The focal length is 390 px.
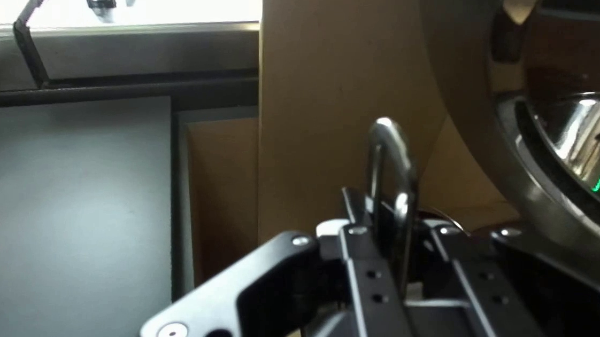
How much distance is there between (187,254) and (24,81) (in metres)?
0.207

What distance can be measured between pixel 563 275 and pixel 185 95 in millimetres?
321

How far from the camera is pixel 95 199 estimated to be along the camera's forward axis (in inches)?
10.34

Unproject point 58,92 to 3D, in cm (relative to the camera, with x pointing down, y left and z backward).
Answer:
(-6.4, 20.3, -32.6)

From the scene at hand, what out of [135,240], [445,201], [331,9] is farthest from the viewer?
[445,201]

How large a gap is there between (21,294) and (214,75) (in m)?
0.224

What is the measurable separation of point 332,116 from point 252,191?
0.430 ft

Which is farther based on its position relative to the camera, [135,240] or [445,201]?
[445,201]

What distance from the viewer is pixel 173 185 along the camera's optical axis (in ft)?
0.945

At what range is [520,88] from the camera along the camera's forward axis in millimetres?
198

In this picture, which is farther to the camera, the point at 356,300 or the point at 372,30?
the point at 372,30

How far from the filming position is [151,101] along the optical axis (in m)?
0.345

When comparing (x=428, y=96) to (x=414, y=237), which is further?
(x=428, y=96)

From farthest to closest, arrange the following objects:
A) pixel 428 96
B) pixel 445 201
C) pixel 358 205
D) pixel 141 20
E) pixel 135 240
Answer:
pixel 445 201 → pixel 428 96 → pixel 141 20 → pixel 135 240 → pixel 358 205

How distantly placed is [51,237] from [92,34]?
16.5cm

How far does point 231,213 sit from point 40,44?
242mm

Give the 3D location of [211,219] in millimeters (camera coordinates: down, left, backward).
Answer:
(58, 101, -444)

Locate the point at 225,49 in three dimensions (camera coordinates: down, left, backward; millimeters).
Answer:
(-104, 65, -344)

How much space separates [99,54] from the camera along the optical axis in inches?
12.57

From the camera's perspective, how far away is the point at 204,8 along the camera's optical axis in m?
0.349

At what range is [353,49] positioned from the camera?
12.79 inches

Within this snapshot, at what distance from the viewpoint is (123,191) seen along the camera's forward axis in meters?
0.269

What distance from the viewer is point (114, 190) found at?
26.9 centimetres
